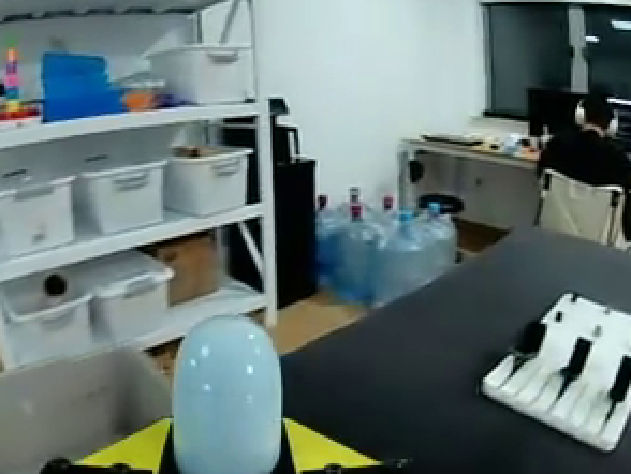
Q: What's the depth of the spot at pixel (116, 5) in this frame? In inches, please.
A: 57.8 in
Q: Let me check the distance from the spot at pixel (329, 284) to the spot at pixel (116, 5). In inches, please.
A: 64.4 in
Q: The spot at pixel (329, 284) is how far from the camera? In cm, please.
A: 230.2 cm
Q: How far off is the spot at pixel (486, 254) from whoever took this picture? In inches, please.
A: 30.9 in
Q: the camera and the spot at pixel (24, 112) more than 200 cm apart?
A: No
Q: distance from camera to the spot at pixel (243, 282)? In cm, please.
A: 217.0 cm
